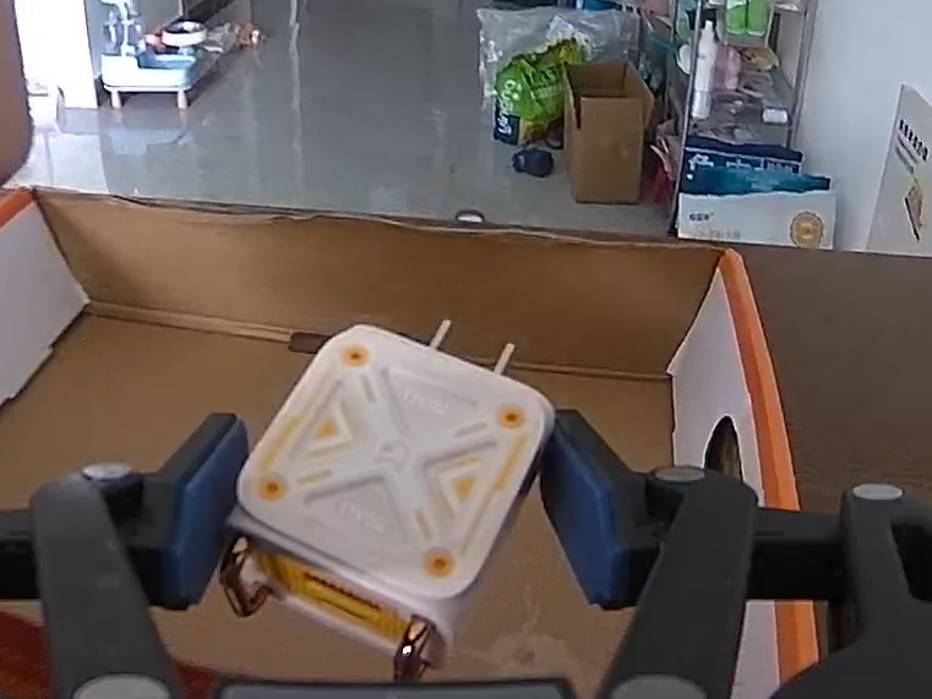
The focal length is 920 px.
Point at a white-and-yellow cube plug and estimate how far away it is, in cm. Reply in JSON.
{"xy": [393, 468], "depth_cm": 12.3}
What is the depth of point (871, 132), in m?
1.418
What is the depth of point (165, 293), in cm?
43.0
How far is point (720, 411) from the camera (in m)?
0.310
